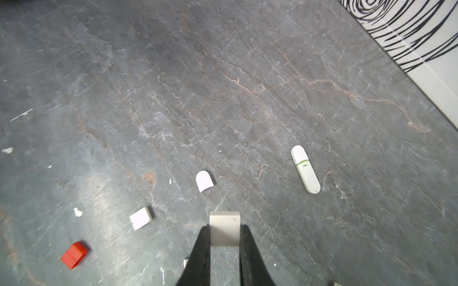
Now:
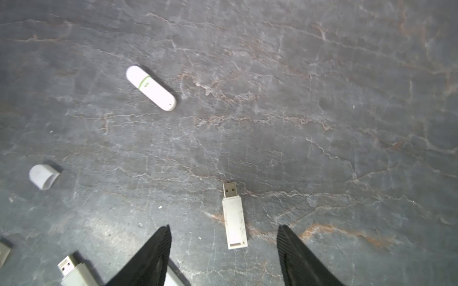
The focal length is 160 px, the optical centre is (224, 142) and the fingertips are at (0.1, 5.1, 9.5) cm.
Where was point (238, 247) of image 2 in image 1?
out of view
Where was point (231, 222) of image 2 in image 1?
out of view
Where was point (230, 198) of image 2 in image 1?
out of view
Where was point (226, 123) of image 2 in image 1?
[348, 230]
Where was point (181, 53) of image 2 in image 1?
[333, 155]
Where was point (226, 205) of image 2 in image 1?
out of view
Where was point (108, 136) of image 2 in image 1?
[258, 181]
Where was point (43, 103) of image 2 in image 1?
[224, 128]
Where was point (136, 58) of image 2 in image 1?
[299, 139]
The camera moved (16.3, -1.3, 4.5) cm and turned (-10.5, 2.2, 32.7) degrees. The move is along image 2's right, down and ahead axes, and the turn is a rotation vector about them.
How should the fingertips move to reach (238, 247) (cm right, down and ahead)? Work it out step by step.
Same point in image 1: out of view, so can't triangulate
Depth ≈ 14.3 cm
Right of the camera ≈ 1.3 cm
Down from the camera ≈ 8.8 cm
From the fingertips = (right, down, depth) - fingertips = (1.3, 8.8, 14.3) - (0.1, 5.1, 9.5) = (1.2, 3.7, 4.8) cm
Would the fingertips close on that exact spot? no
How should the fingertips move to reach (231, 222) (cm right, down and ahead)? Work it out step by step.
Same point in image 1: out of view, so can't triangulate
Depth ≈ 14.6 cm
Right of the camera ≈ 0.7 cm
Down from the camera ≈ 6.8 cm
From the fingertips = (right, down, depth) - fingertips = (0.7, 6.8, 14.6) - (0.1, 5.1, 9.5) = (0.6, 1.7, 5.1) cm
Would the fingertips close on that exact spot? no
